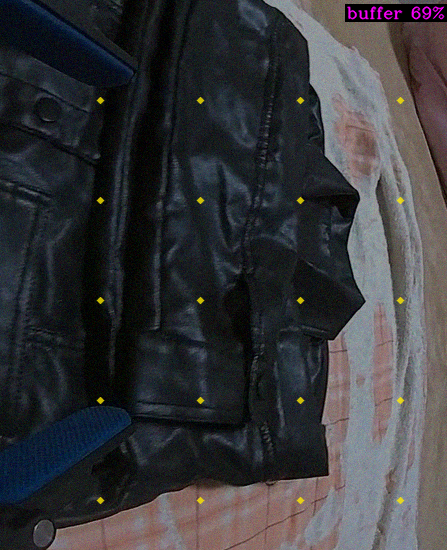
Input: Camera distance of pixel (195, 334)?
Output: about 22.9 centimeters
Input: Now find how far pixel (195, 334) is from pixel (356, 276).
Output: about 30.4 centimeters
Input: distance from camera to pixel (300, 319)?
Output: about 31.5 centimeters
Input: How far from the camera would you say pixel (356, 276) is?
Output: about 47.5 centimeters
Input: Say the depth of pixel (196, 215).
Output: about 25.7 centimeters
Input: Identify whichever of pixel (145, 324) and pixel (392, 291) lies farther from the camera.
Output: pixel (392, 291)
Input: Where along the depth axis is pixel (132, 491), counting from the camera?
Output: about 20.1 centimeters
